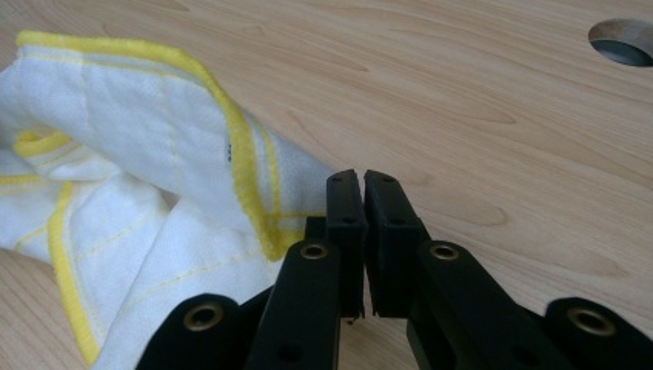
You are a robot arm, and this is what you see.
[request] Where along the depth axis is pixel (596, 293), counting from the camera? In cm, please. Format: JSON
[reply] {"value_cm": 14.5}
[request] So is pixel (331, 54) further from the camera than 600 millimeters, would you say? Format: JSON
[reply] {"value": false}
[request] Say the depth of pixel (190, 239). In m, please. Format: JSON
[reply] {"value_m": 0.130}
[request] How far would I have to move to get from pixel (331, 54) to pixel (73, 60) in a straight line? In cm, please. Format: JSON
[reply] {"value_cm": 15.9}
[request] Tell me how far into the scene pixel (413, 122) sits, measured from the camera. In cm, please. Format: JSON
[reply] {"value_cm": 20.3}
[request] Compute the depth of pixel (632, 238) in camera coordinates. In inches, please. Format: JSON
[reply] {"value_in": 6.1}
